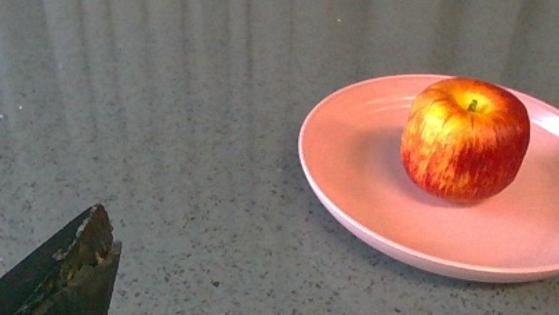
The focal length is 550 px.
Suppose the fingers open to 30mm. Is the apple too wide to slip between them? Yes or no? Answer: Yes
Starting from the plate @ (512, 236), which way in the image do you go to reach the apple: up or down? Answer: up
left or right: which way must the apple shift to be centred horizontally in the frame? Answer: left
